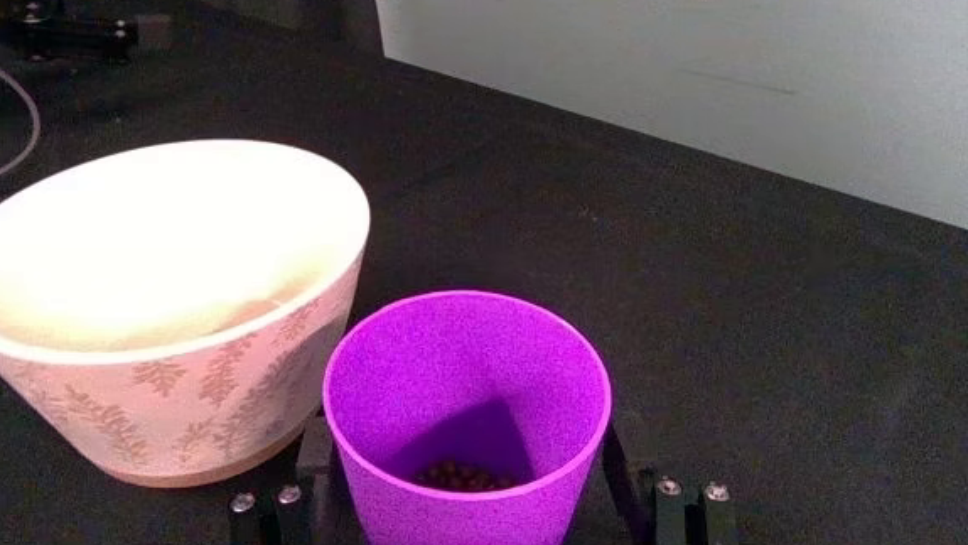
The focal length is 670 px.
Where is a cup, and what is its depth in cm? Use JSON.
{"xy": [471, 420], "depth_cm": 16.5}
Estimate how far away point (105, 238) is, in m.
0.263
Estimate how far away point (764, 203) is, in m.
0.376
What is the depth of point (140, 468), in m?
0.200
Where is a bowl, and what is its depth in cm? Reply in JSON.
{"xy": [142, 250], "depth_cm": 27.4}
